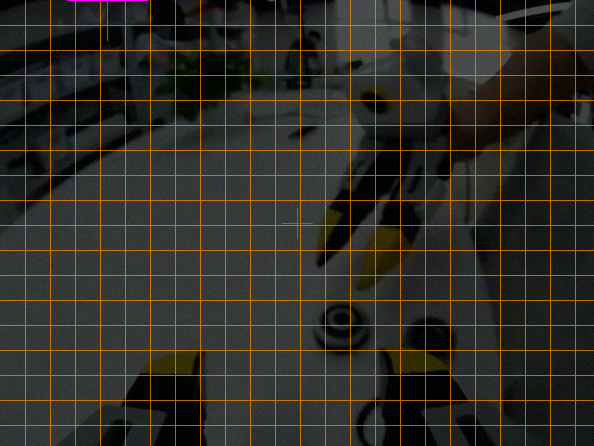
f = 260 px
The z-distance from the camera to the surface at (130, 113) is 214 cm.
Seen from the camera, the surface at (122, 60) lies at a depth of 163 cm.
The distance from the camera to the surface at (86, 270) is 27 cm.
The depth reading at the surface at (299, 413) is 14 cm.
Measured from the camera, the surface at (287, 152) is 54 cm away.
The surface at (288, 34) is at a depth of 358 cm.
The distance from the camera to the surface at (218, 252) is 29 cm.
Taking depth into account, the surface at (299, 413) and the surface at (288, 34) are 481 cm apart.
